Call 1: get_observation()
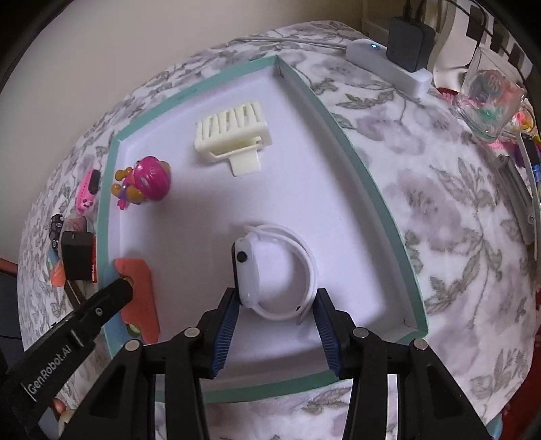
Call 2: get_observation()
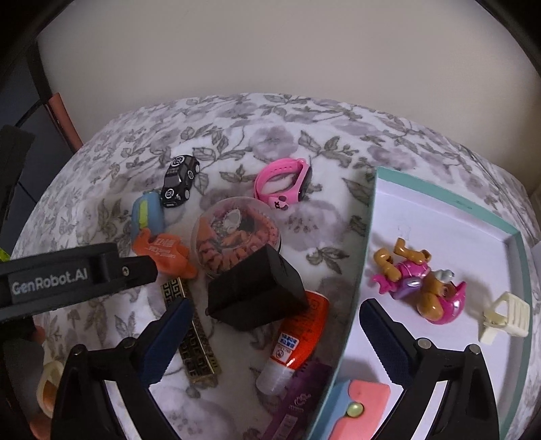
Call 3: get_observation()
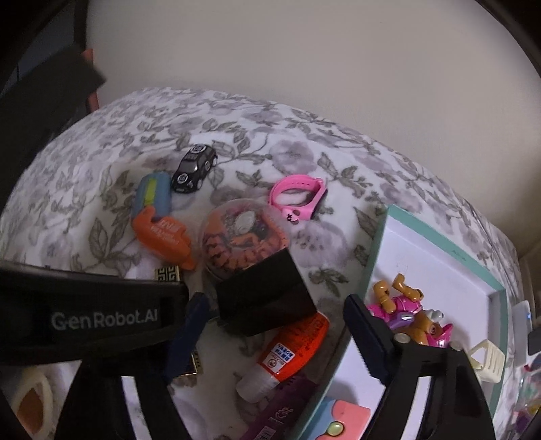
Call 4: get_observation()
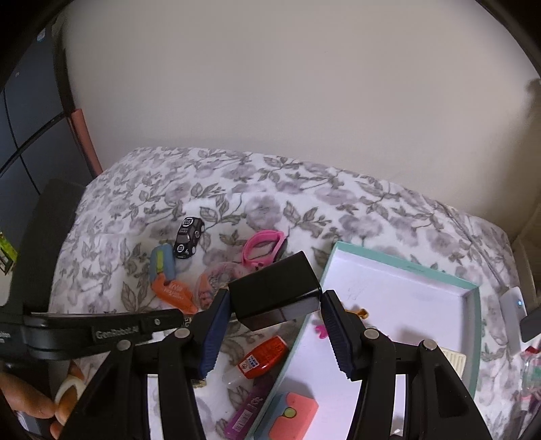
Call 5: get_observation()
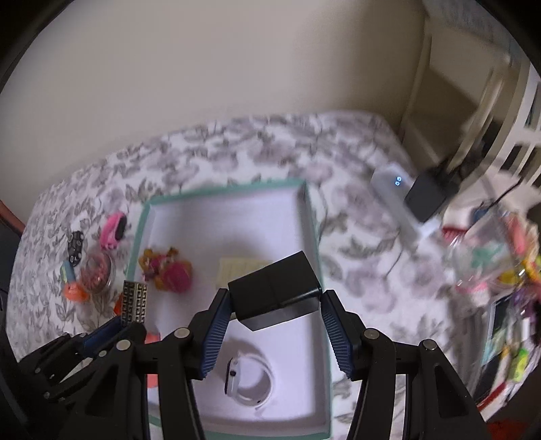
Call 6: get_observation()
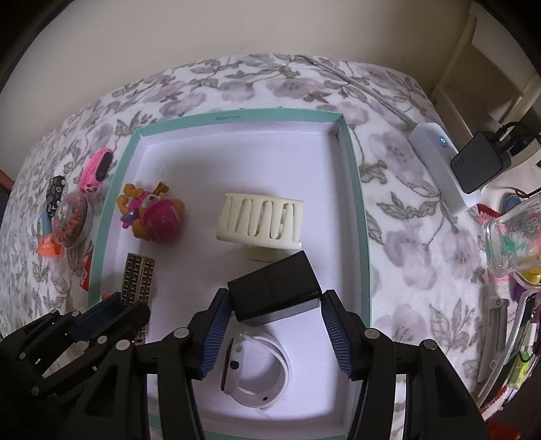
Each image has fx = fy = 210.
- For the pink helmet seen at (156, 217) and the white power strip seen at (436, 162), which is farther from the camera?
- The white power strip.
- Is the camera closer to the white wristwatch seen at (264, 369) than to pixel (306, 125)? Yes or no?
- Yes.
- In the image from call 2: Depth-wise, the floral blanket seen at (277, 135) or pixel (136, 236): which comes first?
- Pixel (136, 236).
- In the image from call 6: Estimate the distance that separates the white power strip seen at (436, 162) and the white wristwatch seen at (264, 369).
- Approximately 27.2cm.
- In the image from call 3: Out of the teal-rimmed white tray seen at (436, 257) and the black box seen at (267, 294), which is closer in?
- The black box.
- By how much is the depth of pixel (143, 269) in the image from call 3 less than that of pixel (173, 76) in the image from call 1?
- 10.3cm.
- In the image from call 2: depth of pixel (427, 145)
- Approximately 24.3cm.
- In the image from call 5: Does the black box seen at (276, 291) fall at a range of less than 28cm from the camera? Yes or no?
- Yes.
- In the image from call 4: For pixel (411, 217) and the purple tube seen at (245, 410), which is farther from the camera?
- Pixel (411, 217).
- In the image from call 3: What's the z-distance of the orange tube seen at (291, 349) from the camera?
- Approximately 11.6cm.
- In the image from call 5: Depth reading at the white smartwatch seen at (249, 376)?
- Approximately 18.2cm.
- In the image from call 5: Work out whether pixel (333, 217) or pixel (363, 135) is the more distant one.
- Pixel (363, 135).
